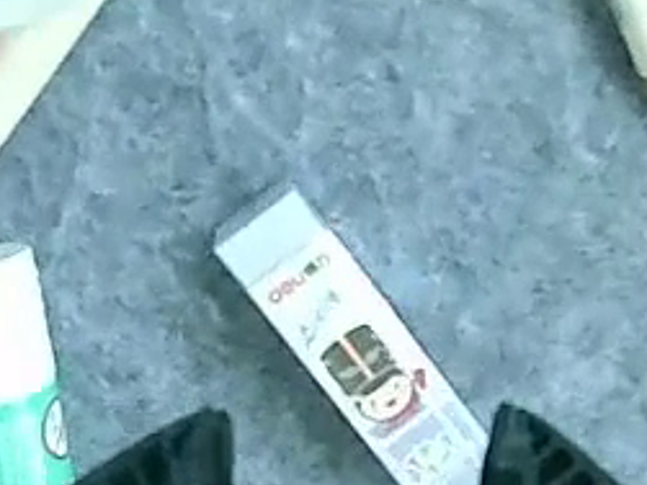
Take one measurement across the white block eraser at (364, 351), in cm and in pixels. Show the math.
Physical size ≈ 1.7 cm
Edge pixels: (320, 386), (404, 321)
Size in the image = √((404 − 320)² + (386 − 321)²) = 106 px
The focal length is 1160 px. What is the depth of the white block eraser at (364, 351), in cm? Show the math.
Distance = focal length × physical size ÷ size in the image = 1160 × 1.7 ÷ 106 = 18.6 cm
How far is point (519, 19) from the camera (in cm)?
19.1
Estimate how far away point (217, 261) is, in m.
0.194
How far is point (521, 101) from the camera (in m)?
0.193
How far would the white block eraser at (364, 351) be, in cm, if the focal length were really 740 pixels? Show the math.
Distance = focal length × physical size ÷ size in the image = 740 × 1.7 ÷ 106 = 11.9 cm
